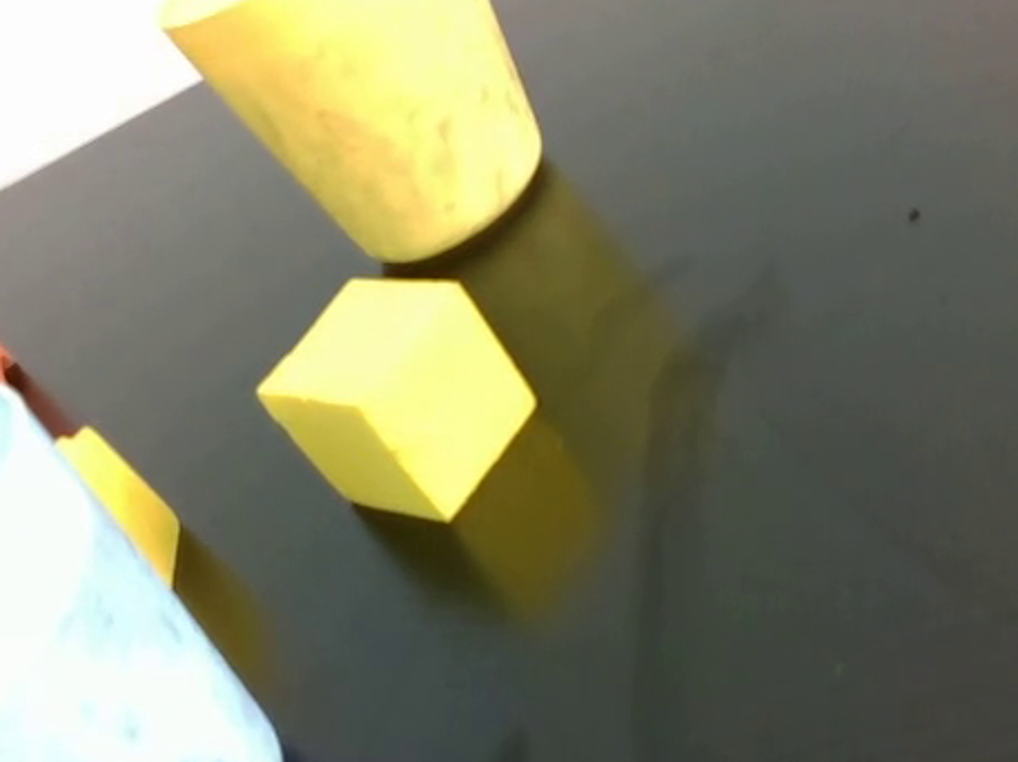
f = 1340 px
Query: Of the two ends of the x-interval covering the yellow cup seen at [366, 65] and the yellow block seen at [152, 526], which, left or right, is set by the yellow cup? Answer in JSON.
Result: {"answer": "right"}
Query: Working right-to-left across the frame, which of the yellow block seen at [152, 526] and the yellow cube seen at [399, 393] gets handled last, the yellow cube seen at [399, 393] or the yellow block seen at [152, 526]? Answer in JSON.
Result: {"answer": "the yellow block"}
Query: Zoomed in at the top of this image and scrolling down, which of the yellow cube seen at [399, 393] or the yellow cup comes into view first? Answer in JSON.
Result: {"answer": "the yellow cup"}
